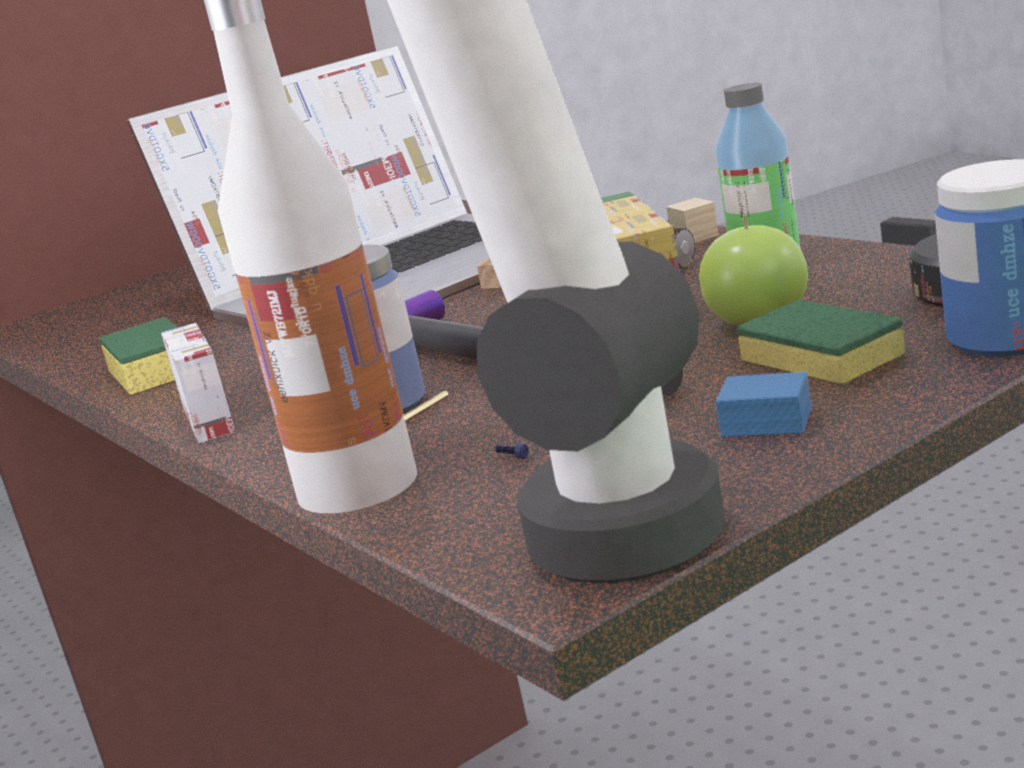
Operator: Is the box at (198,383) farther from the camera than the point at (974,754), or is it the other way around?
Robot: point at (974,754)
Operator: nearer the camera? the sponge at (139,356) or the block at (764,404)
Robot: block
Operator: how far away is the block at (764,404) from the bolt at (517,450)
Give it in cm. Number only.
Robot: 15.2
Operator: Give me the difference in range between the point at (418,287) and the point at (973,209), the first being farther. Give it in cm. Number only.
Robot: 41.2
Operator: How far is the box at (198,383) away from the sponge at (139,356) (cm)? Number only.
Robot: 17.3
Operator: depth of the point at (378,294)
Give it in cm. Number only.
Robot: 91.2
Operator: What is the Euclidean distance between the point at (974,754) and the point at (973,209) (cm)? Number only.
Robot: 114.5
